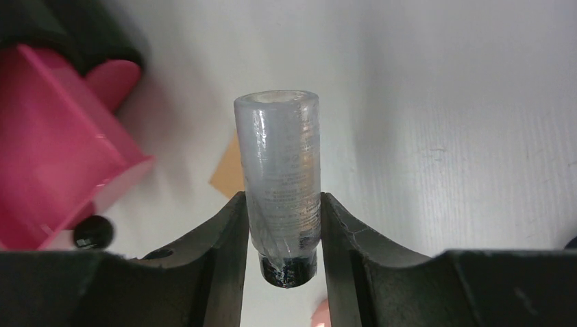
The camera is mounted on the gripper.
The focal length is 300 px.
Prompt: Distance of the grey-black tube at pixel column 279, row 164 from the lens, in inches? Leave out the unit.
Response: 4.6

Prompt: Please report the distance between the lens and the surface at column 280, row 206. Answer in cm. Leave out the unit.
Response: 12.4

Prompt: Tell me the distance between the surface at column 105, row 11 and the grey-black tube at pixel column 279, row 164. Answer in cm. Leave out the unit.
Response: 27.3

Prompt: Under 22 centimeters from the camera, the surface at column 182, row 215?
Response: no

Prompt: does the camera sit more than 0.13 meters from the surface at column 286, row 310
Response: yes

